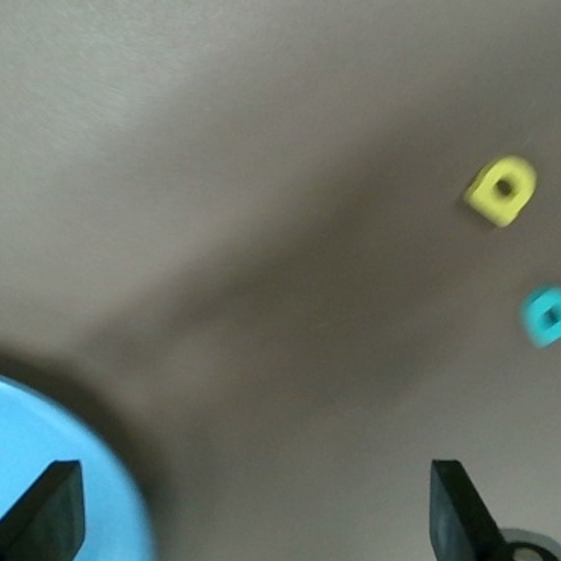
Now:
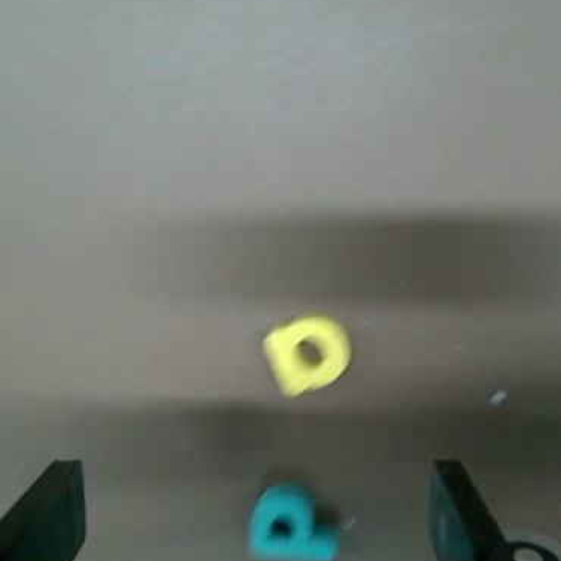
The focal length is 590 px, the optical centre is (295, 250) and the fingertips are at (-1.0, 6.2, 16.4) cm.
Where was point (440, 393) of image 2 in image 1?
out of view
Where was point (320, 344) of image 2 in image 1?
[508, 177]
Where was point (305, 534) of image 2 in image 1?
out of view
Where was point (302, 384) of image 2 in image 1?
[513, 210]
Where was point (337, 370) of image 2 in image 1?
[531, 185]
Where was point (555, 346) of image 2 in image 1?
out of view
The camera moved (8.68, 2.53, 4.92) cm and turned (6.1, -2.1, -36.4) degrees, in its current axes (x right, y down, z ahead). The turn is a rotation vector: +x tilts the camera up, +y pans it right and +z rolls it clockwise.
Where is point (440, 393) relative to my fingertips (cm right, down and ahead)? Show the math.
Same point in image 1: out of view, so can't triangulate
Estimated depth ≈ 20.9 cm
Right of the camera = (x - centre x) * depth / focal length = (440 - 295) * 20.9 / 590 = 5.1 cm
Down from the camera = (y - centre y) * depth / focal length = (393 - 250) * 20.9 / 590 = 5.1 cm
Offset = (right, down, depth) - fingertips = (5.1, 5.1, 20.9) - (-1.0, 6.2, 16.4) = (6.1, -1.1, 4.5) cm
Would closing now pinch that exact spot? no
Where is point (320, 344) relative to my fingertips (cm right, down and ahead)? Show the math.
Same point in image 1: (508, 177)
Lens distortion: small
With the camera's turn undone = (508, 177) rotated by (-6.1, 2.1, 36.4) degrees = (515, 385)
Shift in x = 515 - 320 = 195 px
Pixels from centre = 515 - 295 = 220 px
Depth = (focal length * move right - pixels from centre * move ahead) / shift = (590 * 8.68 - 220 * 4.92) / 195 = (5121.2 - 1082.4) / 195 = 4038.8 / 195 = 20.7 cm
Right of the camera = (x - centre x) * depth / focal length = (320 - 295) * 20.7 / 590 = 0.9 cm
Down from the camera = (y - centre y) * depth / focal length = (344 - 250) * 20.7 / 590 = 3.3 cm
Offset = (right, down, depth) - fingertips = (0.9, 3.3, 20.7) - (-1.0, 6.2, 16.4) = (1.9, -2.9, 4.3) cm
Would closing now pinch that exact spot? no
